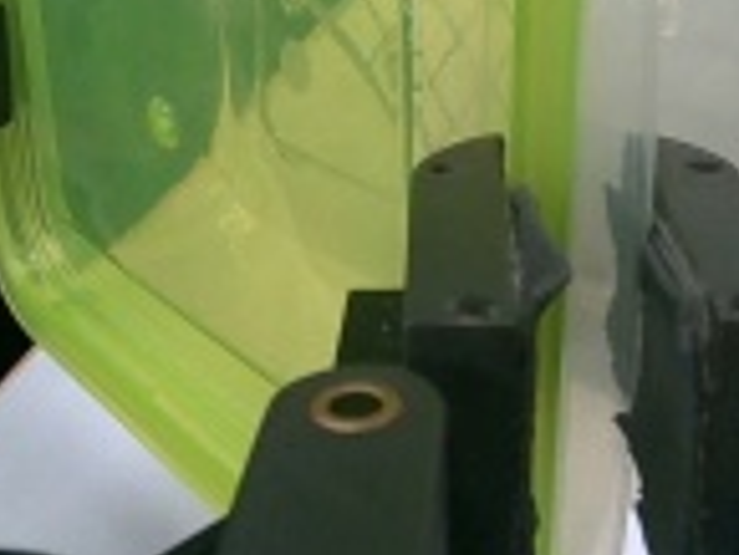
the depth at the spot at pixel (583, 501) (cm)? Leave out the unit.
11
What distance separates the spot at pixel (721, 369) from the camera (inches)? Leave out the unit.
3
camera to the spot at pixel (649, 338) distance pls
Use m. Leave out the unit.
0.09
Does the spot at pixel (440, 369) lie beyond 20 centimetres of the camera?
No
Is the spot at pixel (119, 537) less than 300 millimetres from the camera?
No
